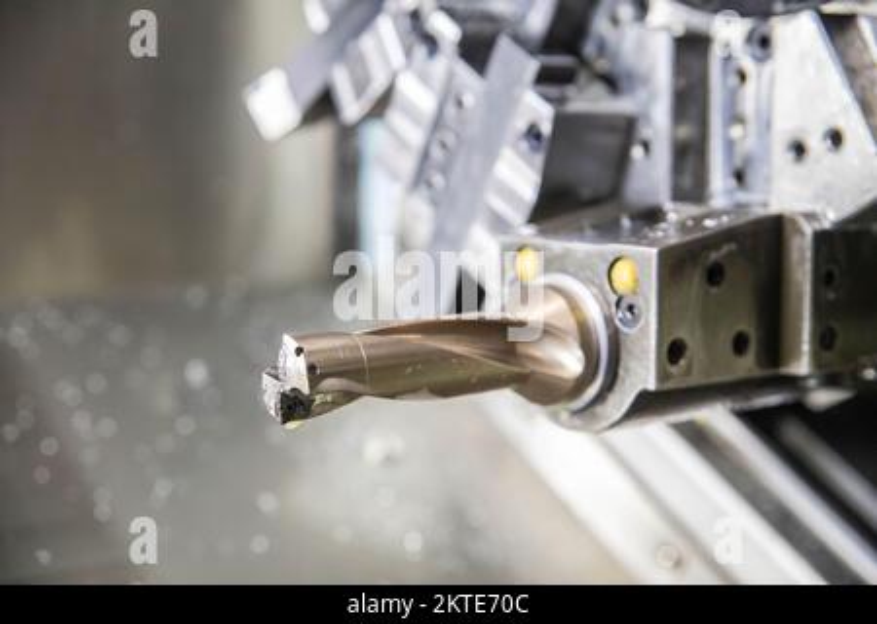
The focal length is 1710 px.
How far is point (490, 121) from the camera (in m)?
0.693
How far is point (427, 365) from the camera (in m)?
0.537
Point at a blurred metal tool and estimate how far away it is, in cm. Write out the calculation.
Pixel: (443, 357)
Opposite edges: (264, 381), (607, 342)
Span in pixels = sqrt((607 - 264)**2 + (381 - 342)**2) = 345 px
Real span ~ 11.0 cm
Distance from the camera = focal length * real span / span in pixels = 1710 * 11.0 / 345 = 54.5 cm
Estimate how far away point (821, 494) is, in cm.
71.0
